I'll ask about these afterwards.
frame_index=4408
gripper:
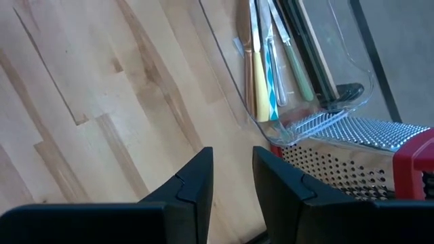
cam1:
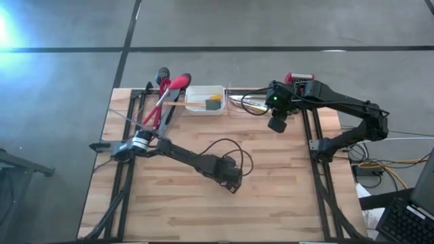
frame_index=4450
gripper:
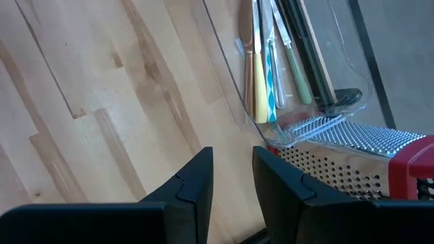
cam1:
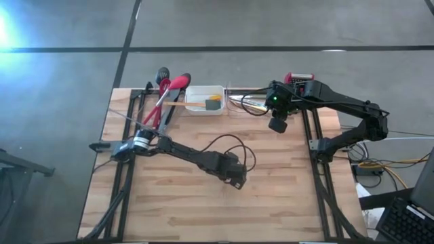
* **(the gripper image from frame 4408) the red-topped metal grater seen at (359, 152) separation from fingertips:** 0.165 m.
